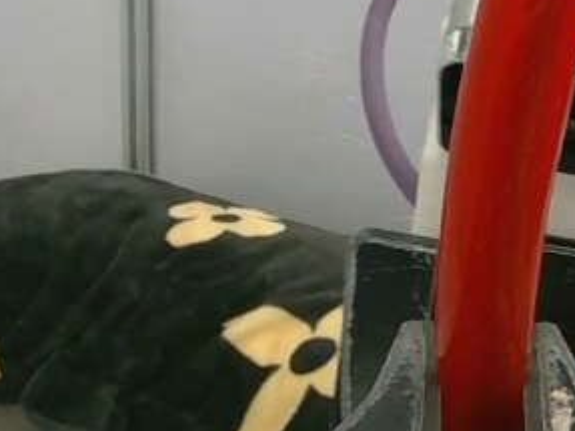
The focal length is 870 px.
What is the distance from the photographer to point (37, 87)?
3.172 ft

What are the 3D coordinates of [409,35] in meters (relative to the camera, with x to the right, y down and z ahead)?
(0.129, -0.189, 0.908)

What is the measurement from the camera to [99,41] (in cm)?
103.0

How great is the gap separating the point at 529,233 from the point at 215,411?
540mm

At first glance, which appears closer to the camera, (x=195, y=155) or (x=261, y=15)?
(x=261, y=15)

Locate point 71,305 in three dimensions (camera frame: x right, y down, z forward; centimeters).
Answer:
(-15.7, 6.9, 71.2)

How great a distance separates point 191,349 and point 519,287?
55.7 centimetres

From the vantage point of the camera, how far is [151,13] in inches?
41.63

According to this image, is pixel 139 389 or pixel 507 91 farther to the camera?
pixel 139 389

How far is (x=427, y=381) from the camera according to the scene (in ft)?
0.370

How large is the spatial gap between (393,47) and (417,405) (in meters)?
0.847

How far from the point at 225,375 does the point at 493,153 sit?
54.5cm

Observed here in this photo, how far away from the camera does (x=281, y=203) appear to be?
3.400ft

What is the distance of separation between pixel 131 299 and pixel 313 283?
135 millimetres

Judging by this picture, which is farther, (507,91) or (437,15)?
(437,15)

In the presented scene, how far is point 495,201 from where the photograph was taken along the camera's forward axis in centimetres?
10.5

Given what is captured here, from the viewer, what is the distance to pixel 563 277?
20.6 cm

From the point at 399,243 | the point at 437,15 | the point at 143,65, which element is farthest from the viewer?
the point at 143,65

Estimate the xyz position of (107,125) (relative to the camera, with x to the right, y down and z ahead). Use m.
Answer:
(-0.195, -0.102, 1.062)

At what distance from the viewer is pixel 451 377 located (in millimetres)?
113

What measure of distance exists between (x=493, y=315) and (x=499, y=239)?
11mm

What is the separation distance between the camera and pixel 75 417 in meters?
0.665

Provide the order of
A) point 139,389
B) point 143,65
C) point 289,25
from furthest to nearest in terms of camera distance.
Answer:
point 143,65
point 289,25
point 139,389
